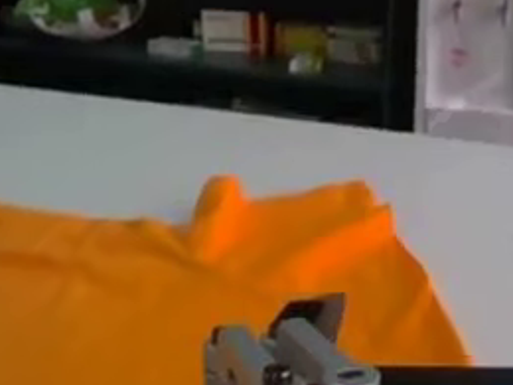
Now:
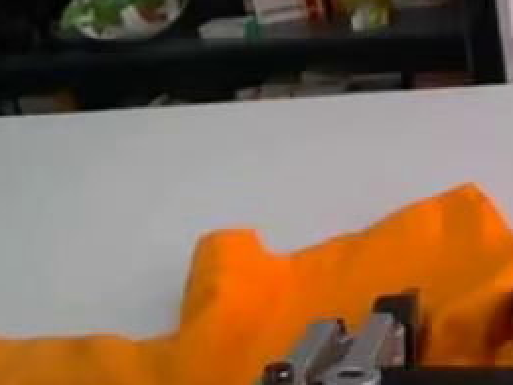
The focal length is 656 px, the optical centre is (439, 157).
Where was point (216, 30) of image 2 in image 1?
[163, 46]
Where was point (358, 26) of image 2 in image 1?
[294, 68]
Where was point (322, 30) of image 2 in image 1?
[261, 66]
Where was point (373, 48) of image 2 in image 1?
[302, 91]
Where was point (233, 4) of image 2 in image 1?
[183, 27]
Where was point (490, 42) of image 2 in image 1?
[405, 105]
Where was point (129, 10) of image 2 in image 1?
[85, 12]
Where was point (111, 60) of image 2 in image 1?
[54, 53]
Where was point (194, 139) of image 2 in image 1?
[187, 127]
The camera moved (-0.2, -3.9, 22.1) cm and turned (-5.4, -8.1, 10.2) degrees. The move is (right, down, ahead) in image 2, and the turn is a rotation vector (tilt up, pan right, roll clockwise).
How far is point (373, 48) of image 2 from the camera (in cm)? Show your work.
Same point in image 1: (302, 91)
Lens distortion: small
With the camera's turn undone = (302, 91) rotated by (5.4, 8.1, -10.2) degrees = (380, 47)
Shift in x = 380 - 373 = 7 px, too small to triangulate
Estimated depth ≈ 176.2 cm
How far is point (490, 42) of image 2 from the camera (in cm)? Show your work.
Same point in image 1: (405, 105)
Lens distortion: small
With the camera's turn undone = (405, 105) rotated by (5.4, 8.1, -10.2) degrees = (483, 41)
Shift in x = 483 - 490 = -7 px, too small to triangulate
Estimated depth ≈ 154.7 cm
